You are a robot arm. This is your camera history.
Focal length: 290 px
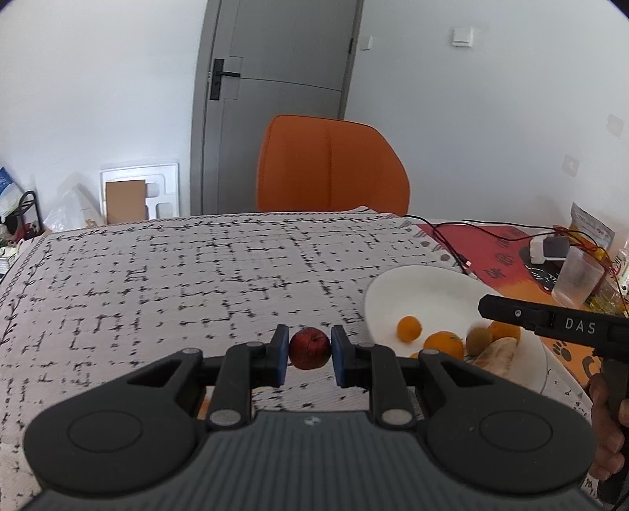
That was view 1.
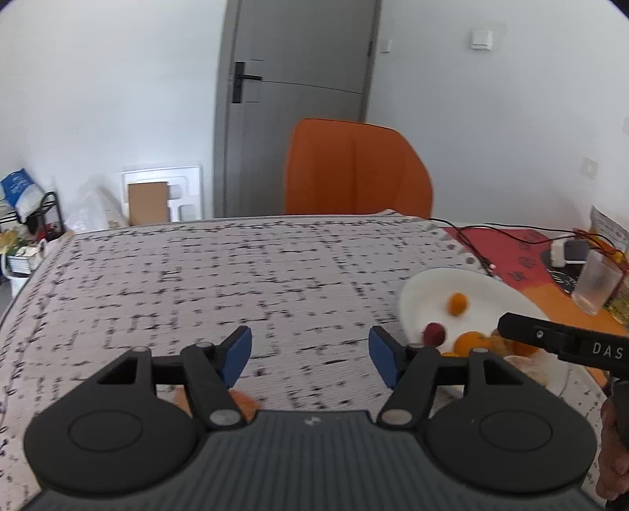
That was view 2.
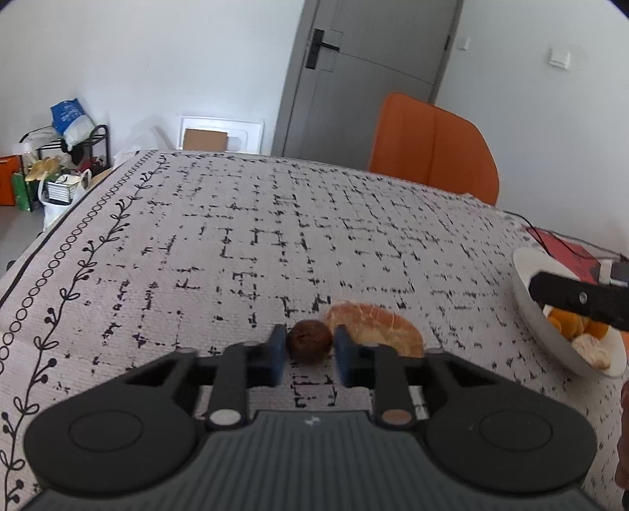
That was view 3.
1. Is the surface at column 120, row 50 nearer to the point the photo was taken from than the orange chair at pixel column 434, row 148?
No.
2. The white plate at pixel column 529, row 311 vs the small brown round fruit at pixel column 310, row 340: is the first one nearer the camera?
No.
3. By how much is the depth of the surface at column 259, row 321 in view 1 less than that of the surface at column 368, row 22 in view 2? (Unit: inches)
40.0 inches.
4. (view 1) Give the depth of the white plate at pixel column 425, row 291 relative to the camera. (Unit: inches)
Approximately 12.5 inches.
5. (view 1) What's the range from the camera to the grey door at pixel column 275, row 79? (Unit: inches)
Approximately 53.7 inches.
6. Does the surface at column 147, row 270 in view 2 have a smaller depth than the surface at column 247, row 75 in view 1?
Yes.
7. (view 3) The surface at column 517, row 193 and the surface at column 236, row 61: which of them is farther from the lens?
The surface at column 236, row 61.
